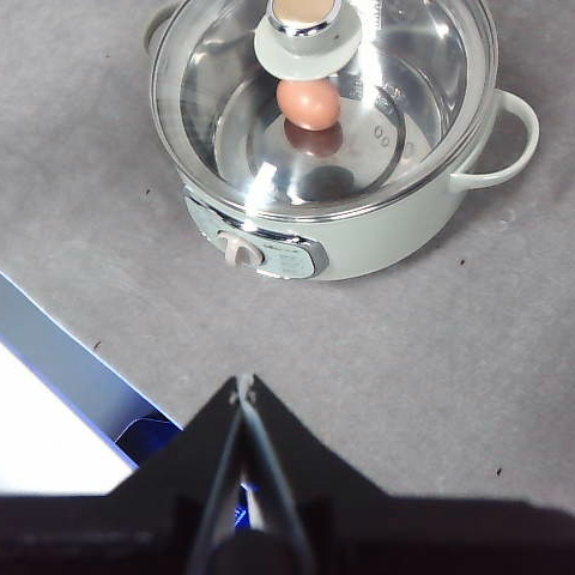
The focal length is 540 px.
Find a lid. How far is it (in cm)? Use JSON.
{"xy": [427, 72], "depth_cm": 43.3}
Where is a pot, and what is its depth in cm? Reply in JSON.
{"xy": [379, 240], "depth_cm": 38.1}
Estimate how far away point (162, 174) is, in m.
0.541
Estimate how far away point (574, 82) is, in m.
0.486
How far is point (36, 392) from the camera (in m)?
0.484
